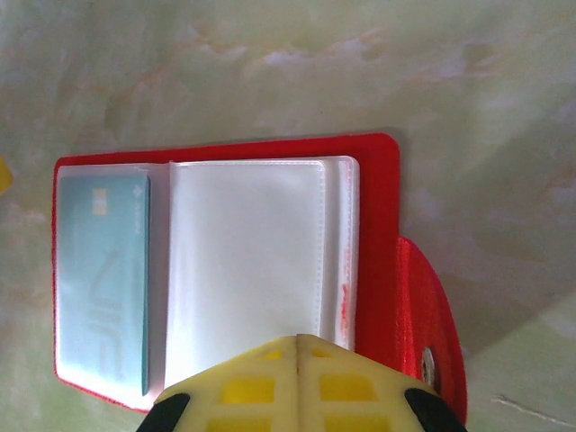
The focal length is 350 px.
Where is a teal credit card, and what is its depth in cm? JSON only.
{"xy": [103, 209], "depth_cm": 14.1}
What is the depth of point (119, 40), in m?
0.154
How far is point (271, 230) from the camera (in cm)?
11.5
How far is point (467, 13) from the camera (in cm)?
9.5
